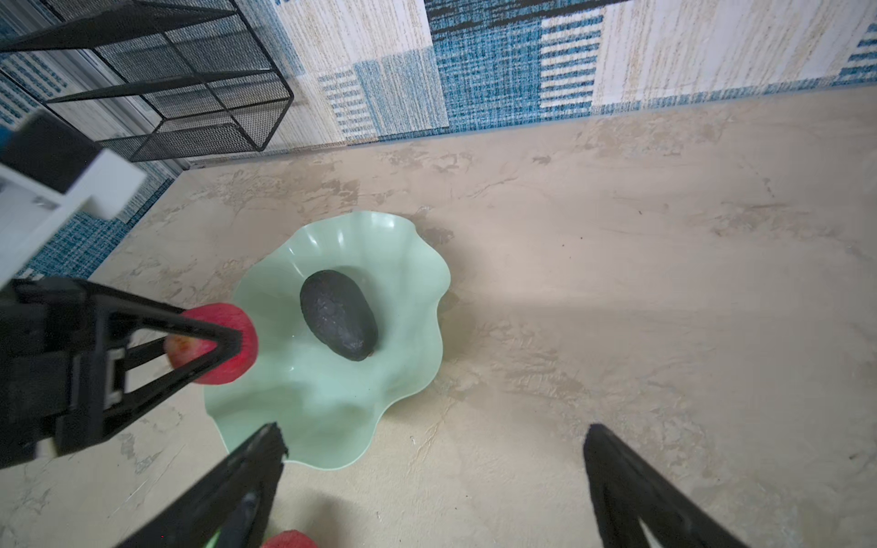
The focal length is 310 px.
**If someone wants to set a spoon beside the dark avocado on the side opposite the gripper, which side, right or left, in the camera's view should they use? Return JSON.**
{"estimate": "left"}

**If I tell the robot to shift its gripper rightward in the camera frame, will that help it reach the dark avocado? Return JSON.**
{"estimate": "no"}

